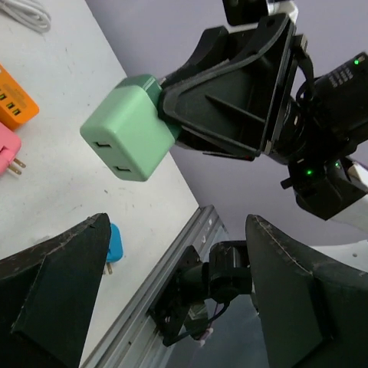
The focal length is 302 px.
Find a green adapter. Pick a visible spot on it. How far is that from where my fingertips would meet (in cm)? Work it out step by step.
Where the fingertips would meet: pixel (176, 220), depth ≈ 14.9 cm
Green adapter: pixel (130, 128), depth ≈ 14.7 cm
Ahead = object depth - fingertip depth = 14.7 - 14.9 = -0.2 cm
Right of the fingertips ≈ -2.2 cm
Down from the fingertips ≈ -4.5 cm
Distance = sqrt(ahead^2 + right^2 + down^2) = sqrt((-0.2)^2 + (-2.2)^2 + (-4.5)^2) = 5.0 cm
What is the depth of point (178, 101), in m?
0.17
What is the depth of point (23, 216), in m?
0.35
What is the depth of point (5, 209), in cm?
33.6
